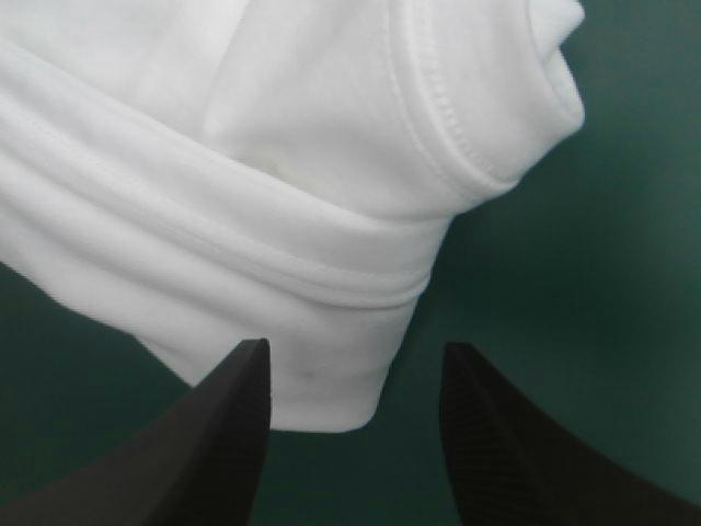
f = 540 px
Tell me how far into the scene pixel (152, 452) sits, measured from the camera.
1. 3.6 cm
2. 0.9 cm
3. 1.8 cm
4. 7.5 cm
4
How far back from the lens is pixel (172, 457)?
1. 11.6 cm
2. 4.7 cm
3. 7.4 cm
3
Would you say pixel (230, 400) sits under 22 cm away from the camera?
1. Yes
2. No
1
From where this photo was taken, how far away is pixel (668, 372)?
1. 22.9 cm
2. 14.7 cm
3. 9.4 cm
2
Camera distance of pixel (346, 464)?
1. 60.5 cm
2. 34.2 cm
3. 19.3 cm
3
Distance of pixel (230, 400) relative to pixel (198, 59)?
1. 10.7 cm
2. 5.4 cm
1
